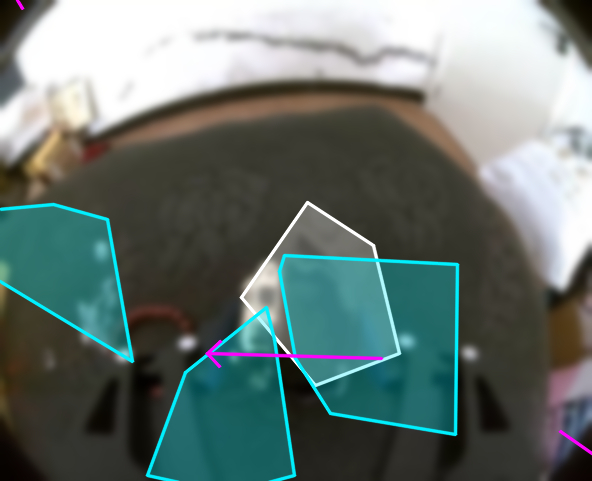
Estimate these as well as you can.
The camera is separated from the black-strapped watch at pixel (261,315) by 3.0 inches.
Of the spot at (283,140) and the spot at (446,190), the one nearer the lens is the spot at (446,190).
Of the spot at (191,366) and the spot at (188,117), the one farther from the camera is the spot at (188,117).
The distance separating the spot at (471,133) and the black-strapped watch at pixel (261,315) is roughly 54.4 inches.
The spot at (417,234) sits 5.8 inches from the camera.
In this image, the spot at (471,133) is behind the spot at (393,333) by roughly 30.6 inches.
